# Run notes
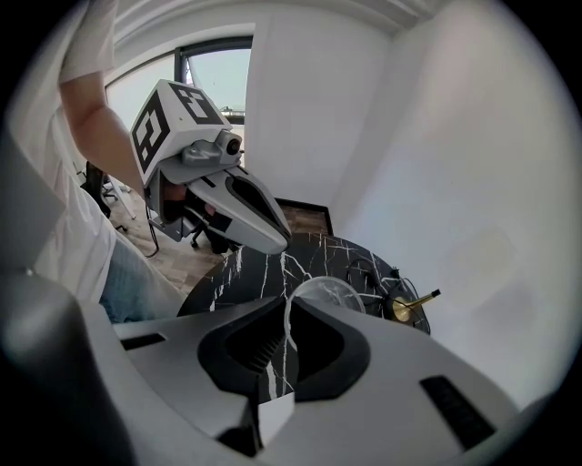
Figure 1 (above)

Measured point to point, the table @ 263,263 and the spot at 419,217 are 67 cm apart.
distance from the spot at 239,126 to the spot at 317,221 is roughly 141 cm
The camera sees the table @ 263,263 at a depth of 41 cm.
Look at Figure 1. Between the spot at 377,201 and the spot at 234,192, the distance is 92 cm.
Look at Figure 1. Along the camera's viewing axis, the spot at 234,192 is 12 cm out.
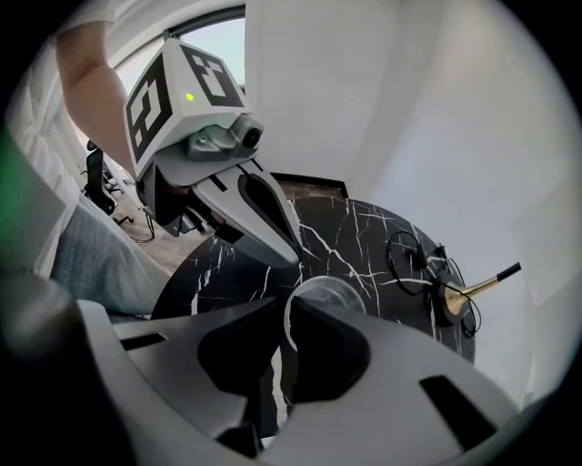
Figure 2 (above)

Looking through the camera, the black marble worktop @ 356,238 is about 30 cm away.
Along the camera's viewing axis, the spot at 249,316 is 7 cm out.
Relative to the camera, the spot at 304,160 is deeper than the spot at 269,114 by 36 cm.
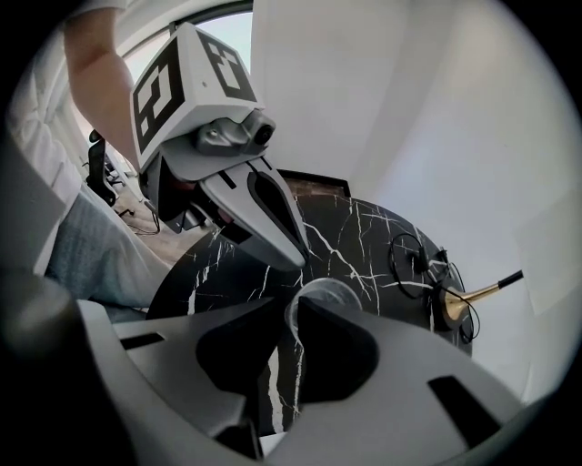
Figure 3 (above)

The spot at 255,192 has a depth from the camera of 12 cm.
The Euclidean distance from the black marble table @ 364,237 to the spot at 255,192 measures 27 cm.
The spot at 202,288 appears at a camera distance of 21 cm.
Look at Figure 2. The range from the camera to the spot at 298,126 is 103 cm.
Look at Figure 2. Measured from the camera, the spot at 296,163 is 134 cm away.
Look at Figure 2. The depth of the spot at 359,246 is 29 cm.
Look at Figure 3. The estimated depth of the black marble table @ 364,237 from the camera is 30 cm.
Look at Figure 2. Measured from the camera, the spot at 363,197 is 107 cm away.
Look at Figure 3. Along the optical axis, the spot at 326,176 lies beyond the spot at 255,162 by 130 cm.
